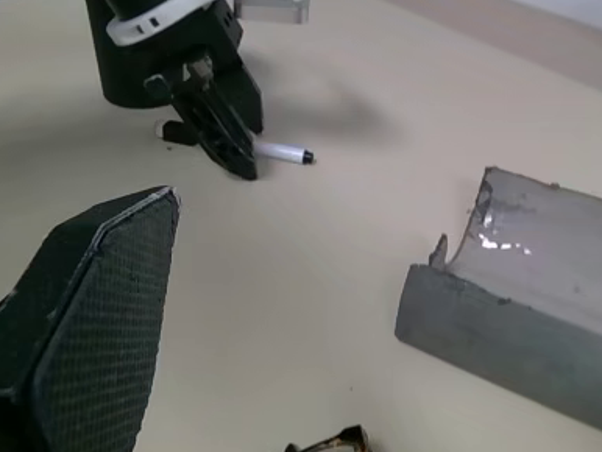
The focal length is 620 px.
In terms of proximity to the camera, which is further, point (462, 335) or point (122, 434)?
point (462, 335)

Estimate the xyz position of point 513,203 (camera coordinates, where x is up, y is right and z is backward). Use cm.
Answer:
(1.2, 11.3, -32.2)

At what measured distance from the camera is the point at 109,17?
411 millimetres

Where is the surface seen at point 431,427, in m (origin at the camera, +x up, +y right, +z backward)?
(-0.075, 0.049, -0.236)

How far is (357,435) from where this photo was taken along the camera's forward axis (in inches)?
8.42

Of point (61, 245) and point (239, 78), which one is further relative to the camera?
point (239, 78)

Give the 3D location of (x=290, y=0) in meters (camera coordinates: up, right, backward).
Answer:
(0.120, -0.005, -0.321)

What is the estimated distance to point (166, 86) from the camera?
355mm

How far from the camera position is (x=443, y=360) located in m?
0.264

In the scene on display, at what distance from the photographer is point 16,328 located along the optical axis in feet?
0.209

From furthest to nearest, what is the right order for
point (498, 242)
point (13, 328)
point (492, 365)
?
point (498, 242) → point (492, 365) → point (13, 328)

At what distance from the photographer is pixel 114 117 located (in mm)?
441

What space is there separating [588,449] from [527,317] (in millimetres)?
52

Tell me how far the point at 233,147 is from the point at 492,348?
19.3cm

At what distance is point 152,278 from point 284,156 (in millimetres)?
313

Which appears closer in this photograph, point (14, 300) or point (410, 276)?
point (14, 300)

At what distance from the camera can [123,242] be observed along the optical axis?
0.079 meters

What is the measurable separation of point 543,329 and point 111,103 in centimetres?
34.7

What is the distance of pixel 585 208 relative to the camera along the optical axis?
11.98 inches

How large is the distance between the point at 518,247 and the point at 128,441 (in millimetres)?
279

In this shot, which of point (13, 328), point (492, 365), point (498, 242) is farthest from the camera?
point (498, 242)

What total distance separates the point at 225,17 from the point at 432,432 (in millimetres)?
253

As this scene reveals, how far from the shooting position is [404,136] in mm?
436
